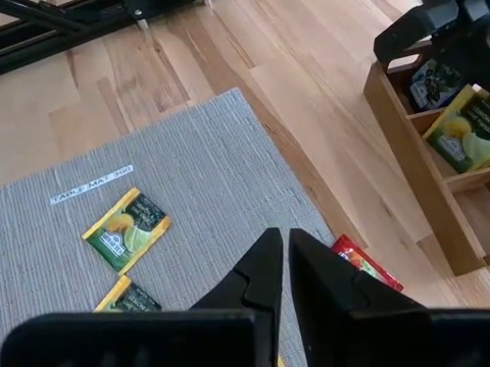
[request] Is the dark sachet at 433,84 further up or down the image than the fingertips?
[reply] The dark sachet at 433,84 is further up in the image.
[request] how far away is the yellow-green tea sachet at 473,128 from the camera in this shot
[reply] I'd estimate 32.2 cm.
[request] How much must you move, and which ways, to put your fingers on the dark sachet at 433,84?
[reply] Should be 18.7 cm to the right, 3.0 cm up and 28.6 cm forward.
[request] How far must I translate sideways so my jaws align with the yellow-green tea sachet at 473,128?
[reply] Probably 20.3 cm to the right.
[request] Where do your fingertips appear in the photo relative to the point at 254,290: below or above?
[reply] In the photo, the fingertips are above the point at 254,290.
